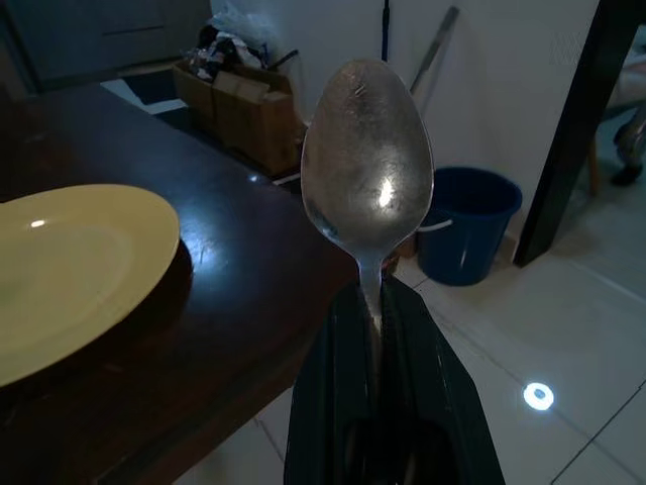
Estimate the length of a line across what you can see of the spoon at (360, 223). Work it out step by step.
Actual size ≈ 3.3 cm
Edge pixels: (313, 223), (421, 223)
Size in the image = 421 - 313 = 108 px
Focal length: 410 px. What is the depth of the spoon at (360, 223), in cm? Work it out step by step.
Distance = focal length * actual size / size in the image = 410 * 3.3 / 108 = 12.5 cm
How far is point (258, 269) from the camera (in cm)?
28.3
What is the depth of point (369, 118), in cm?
12.0
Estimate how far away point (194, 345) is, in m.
0.235
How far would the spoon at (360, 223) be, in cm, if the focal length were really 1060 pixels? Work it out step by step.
Distance = focal length * actual size / size in the image = 1060 * 3.3 / 108 = 32.4 cm
